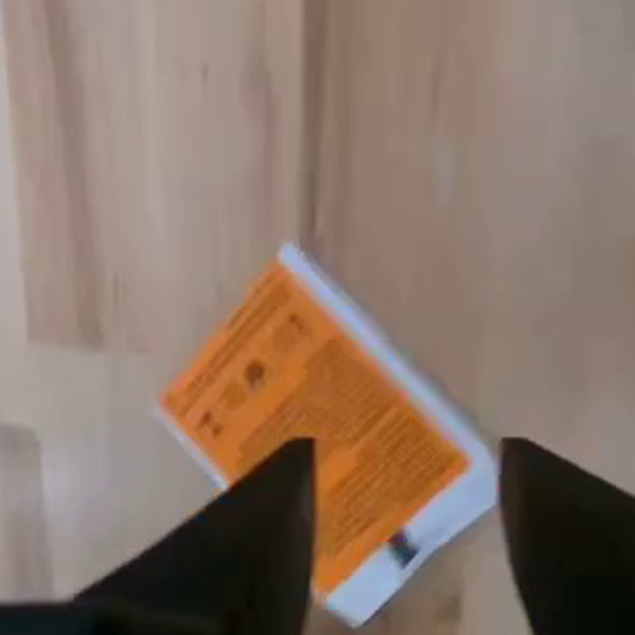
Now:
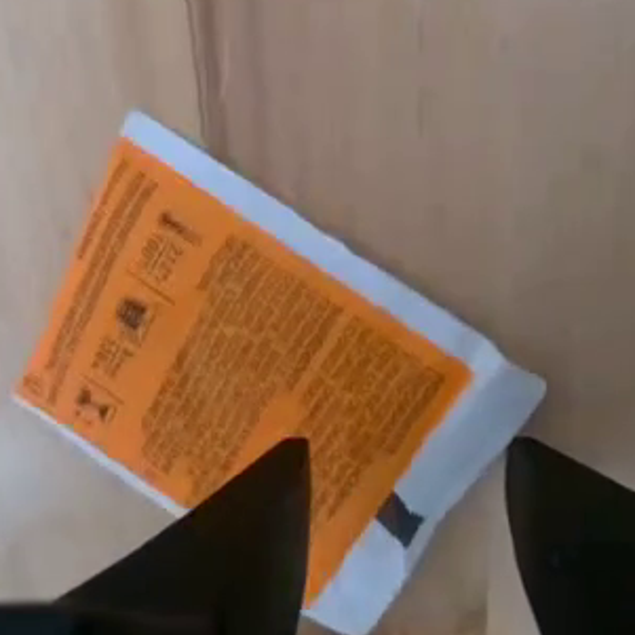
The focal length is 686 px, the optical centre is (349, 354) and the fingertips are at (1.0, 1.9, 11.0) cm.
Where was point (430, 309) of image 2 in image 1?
[451, 414]
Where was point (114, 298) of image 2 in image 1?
[246, 358]
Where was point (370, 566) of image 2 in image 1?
[378, 579]
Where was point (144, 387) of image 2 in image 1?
[250, 421]
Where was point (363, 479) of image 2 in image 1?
[383, 517]
